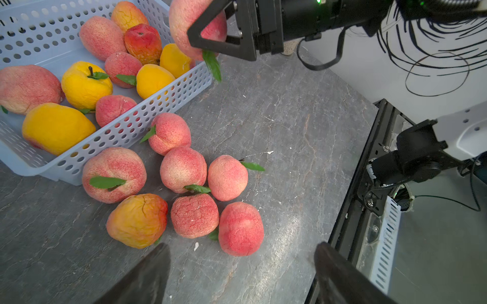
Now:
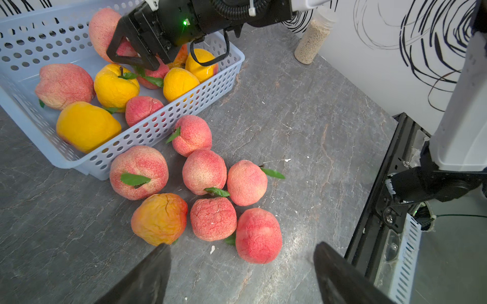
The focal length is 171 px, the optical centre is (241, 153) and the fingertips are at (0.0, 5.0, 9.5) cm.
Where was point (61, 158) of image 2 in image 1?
[24, 166]
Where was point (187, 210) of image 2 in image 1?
[167, 210]
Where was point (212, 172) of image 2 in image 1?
[190, 169]
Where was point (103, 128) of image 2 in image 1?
[75, 130]
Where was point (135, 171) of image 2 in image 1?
[108, 174]
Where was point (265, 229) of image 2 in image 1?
[246, 222]
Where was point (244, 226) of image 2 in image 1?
[225, 221]
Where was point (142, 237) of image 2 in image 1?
[119, 240]
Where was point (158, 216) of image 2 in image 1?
[134, 217]
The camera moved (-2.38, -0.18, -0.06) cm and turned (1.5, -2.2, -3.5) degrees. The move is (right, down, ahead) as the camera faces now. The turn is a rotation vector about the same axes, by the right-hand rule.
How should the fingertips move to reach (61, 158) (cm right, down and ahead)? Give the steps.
Same point in image 1: (24, 166)
Lens distortion: small
With the camera's turn undone = (24, 166) rotated by (-1.5, 2.2, 3.5) degrees = (40, 157)
Shift in x = 40 - 61 = -21 px
Pixels from centre = 40 - 241 = -201 px
Depth = (focal length * move right - pixels from centre * move ahead) / shift = (171 * (-2.38) - (-201) * (-0.06)) / (-21) = (-406.98 - 12.06) / (-21) = -419.04 / (-21) = 20.0 cm
Right of the camera = (x - centre x) * depth / focal length = (61 - 241) * 20.0 / 171 = -21.1 cm
Down from the camera = (y - centre y) * depth / focal length = (158 - 153) * 20.0 / 171 = 0.6 cm
Offset = (right, down, depth) - fingertips = (-21.1, 0.6, 20.0) - (0.0, 5.0, 9.5) = (-21.1, -4.4, 10.5) cm
Between the fingers? no
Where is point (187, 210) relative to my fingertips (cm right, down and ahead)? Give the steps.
Same point in image 1: (167, 210)
Lens distortion: small
With the camera's turn undone = (167, 210) rotated by (-1.5, 2.2, 3.5) degrees = (171, 210)
Shift in x = 171 - 187 = -16 px
Pixels from centre = 171 - 241 = -70 px
Depth = (focal length * move right - pixels from centre * move ahead) / shift = (171 * (-2.38) - (-70) * (-0.06)) / (-16) = (-406.98 - 4.2) / (-16) = -411.18 / (-16) = 25.7 cm
Right of the camera ~ -8.2 cm
Down from the camera ~ 8.1 cm
Offset = (right, down, depth) - fingertips = (-8.2, 8.1, 25.7) - (0.0, 5.0, 9.5) = (-8.2, 3.1, 16.2) cm
Between the fingers? no
